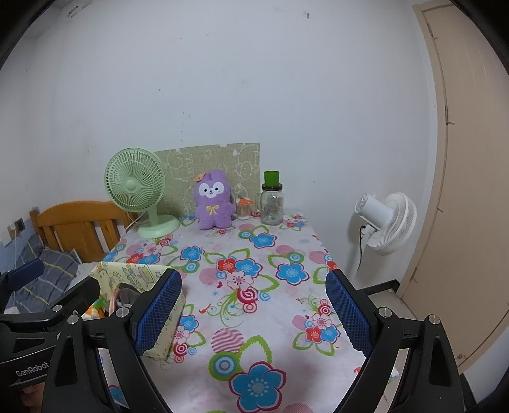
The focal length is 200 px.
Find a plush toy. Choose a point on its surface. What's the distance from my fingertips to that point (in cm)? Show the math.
Where the fingertips would meet: pixel (254, 271), depth ~ 12.9 cm
Plush toy: pixel (212, 199), depth ~ 67.8 cm
Forward = object depth - fingertip depth = 67.8 - 12.9 = 54.9 cm
Right of the fingertips ~ -14.2 cm
Down from the fingertips ~ -10.0 cm
Distance = sqrt(forward**2 + right**2 + down**2) = sqrt(54.9**2 + (-14.2)**2 + (-10.0)**2) = 57.6 cm
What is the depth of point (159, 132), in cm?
66.3
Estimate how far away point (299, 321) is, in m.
0.328
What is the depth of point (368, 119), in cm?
69.2
